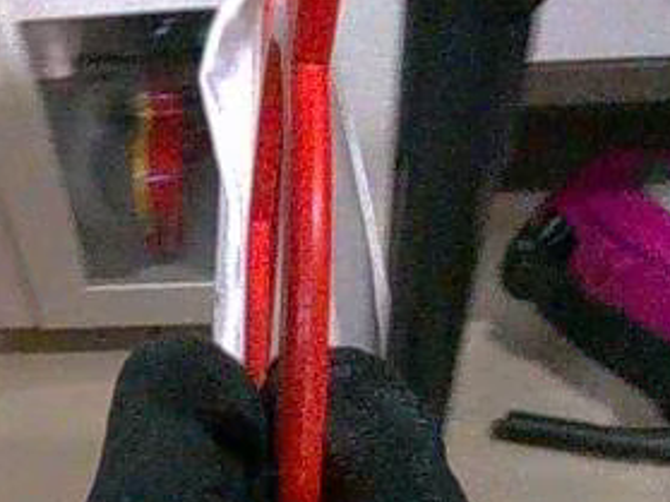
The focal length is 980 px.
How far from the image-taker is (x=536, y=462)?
0.961 m

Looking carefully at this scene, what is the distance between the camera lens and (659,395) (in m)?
0.982

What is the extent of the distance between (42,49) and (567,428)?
58.7cm

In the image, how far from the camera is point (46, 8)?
75.4 centimetres

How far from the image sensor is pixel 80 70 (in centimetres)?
84.0

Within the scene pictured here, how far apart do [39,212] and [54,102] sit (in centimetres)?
10.8

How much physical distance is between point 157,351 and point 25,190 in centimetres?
84.0

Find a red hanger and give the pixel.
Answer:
(308, 186)

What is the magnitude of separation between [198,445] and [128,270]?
3.096ft

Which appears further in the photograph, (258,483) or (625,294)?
(625,294)

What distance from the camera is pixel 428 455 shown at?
0.249 feet

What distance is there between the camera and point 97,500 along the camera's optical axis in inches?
2.65

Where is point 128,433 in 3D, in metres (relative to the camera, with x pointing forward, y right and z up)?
(0.073, -0.016, -0.014)

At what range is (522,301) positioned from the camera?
1.100m

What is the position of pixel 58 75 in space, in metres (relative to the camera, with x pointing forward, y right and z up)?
(0.832, -0.241, 0.153)

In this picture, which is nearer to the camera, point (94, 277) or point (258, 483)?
point (258, 483)

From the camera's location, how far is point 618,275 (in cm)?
97.2
